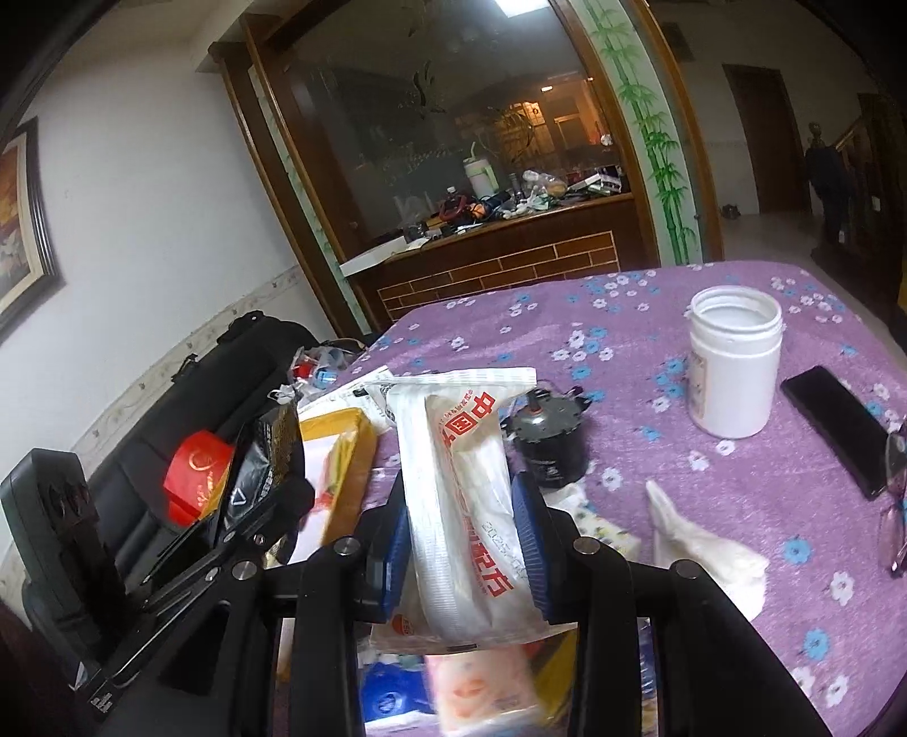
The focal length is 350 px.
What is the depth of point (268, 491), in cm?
14.2
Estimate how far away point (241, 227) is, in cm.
139.7
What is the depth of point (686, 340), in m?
0.36
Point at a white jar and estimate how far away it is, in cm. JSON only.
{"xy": [729, 354], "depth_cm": 19.5}
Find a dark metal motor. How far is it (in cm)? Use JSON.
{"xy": [549, 436], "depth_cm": 24.9}
